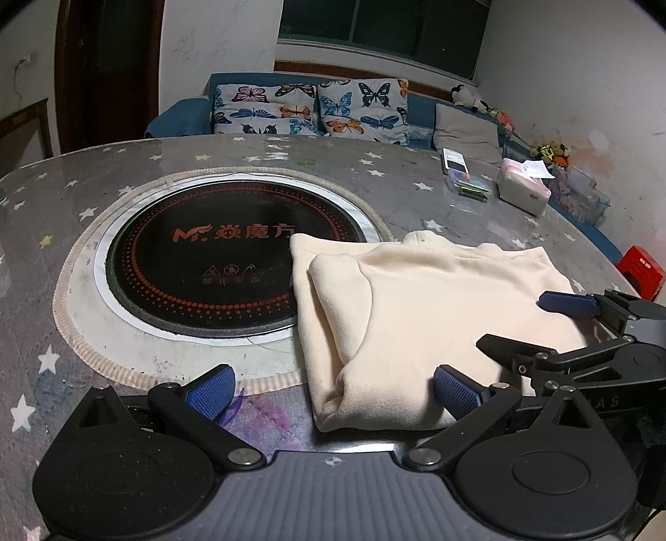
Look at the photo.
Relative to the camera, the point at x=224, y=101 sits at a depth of 1482 millimeters.
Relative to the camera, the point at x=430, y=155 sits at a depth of 578 millimeters.
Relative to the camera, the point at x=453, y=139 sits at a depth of 1938 millimeters.
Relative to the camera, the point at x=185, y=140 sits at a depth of 450 millimeters.
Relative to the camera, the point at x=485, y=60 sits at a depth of 2198 millimeters.
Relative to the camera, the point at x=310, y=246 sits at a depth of 245 millimeters.
